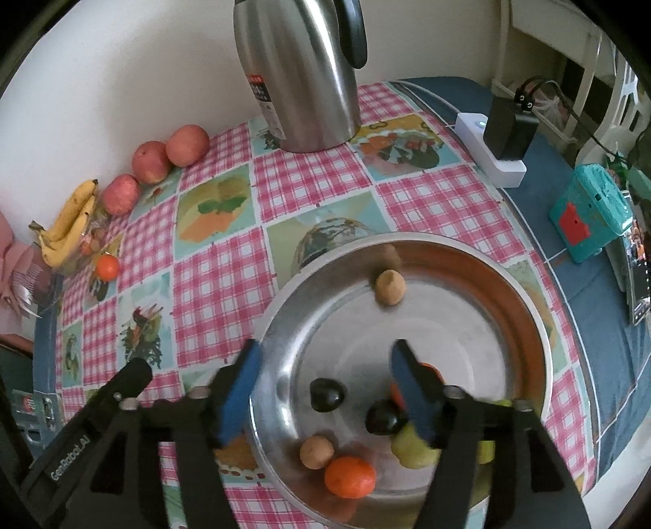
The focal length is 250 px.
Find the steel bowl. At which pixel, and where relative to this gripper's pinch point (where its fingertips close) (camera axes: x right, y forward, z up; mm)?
(521, 296), offset (149, 17, 24)

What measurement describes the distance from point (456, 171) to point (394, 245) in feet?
0.479

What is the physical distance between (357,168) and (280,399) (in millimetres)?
243

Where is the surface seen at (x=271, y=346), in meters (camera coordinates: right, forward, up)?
(-0.040, 0.181, -0.050)

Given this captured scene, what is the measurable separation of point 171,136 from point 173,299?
0.890ft

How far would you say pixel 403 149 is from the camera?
0.260 metres

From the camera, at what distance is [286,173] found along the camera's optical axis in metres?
0.275

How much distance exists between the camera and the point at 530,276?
179 millimetres

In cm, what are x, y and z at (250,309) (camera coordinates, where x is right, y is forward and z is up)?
(-6.8, 22.1, -2.7)

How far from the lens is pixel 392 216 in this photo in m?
0.229

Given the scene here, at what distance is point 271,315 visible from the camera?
180 millimetres

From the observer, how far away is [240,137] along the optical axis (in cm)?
33.8

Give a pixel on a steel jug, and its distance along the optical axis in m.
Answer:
[301,77], 0.196 m

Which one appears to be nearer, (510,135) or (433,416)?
(433,416)

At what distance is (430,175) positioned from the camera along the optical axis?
0.239m

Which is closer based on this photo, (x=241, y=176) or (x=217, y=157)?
(x=241, y=176)

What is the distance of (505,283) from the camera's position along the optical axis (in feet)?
0.509

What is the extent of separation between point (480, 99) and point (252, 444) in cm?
56.4

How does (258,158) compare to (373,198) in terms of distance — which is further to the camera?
(258,158)
